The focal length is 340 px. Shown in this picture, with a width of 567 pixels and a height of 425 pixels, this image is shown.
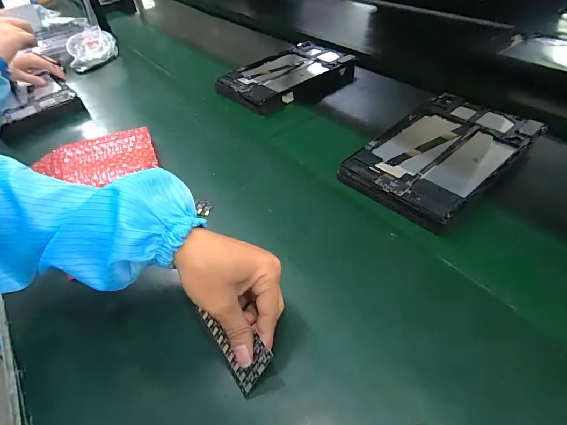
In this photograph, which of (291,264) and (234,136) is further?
(234,136)

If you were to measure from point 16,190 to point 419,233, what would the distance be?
14.78 inches

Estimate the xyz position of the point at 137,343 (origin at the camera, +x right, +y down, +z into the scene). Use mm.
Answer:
(-140, 125, 326)

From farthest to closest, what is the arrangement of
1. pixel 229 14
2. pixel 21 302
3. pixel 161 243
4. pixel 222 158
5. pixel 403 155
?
1. pixel 229 14
2. pixel 222 158
3. pixel 403 155
4. pixel 21 302
5. pixel 161 243

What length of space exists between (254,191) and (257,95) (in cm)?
22.4

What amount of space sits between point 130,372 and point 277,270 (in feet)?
0.55

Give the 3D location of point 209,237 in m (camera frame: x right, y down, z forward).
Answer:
(-0.059, 0.020, 0.269)

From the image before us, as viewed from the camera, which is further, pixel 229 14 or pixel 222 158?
pixel 229 14

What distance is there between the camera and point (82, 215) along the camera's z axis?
0.26 m

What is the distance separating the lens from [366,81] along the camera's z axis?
25.98 inches

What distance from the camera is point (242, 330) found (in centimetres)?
27.4

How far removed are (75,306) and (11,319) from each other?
0.197 ft

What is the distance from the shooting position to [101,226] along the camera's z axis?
0.26 m

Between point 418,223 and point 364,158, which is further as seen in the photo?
point 364,158

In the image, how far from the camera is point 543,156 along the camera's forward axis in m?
0.46

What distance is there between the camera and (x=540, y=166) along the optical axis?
0.46 m

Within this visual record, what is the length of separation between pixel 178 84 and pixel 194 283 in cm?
58.2

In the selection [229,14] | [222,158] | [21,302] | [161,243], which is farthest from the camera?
[229,14]

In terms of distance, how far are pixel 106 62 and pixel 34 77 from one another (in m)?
0.17

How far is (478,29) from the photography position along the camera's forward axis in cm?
78.9

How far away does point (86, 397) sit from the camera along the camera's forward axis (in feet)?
0.97

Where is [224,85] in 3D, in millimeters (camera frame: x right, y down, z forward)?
(-112, -239, 641)

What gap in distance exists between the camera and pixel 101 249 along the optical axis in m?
0.26
